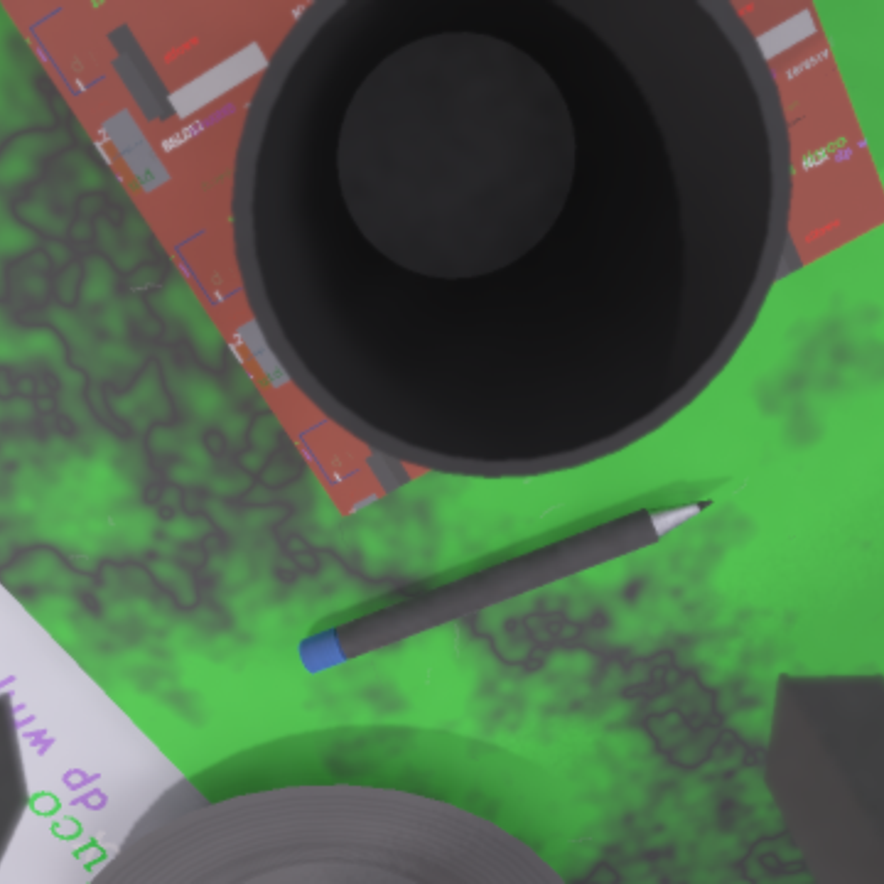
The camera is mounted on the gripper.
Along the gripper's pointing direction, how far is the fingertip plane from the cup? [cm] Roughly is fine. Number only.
15
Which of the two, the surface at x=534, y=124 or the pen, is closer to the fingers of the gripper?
surface at x=534, y=124
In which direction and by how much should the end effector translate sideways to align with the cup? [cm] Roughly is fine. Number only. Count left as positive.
-3
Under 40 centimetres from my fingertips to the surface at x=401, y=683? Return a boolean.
True
